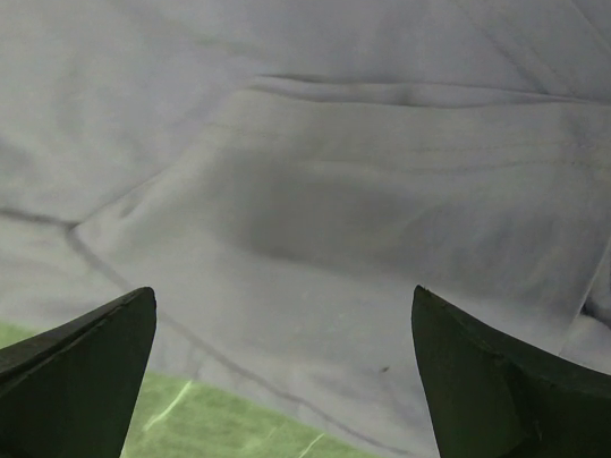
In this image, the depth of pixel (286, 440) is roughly 9.6 inches.
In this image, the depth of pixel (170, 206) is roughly 7.3 inches.
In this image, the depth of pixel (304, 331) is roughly 8.1 inches.
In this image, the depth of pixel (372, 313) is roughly 7.7 inches.
